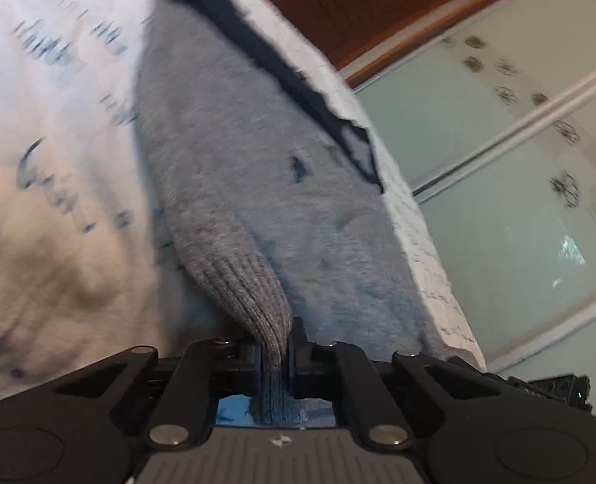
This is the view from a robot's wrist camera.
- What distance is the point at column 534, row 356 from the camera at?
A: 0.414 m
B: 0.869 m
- B
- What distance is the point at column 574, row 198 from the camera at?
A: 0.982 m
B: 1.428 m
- A
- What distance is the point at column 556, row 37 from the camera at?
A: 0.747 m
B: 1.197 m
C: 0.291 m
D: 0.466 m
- B
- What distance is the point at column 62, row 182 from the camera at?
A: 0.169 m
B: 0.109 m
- B
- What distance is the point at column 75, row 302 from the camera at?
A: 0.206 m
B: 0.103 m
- B
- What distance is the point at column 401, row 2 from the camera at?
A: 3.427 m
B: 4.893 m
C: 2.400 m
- C
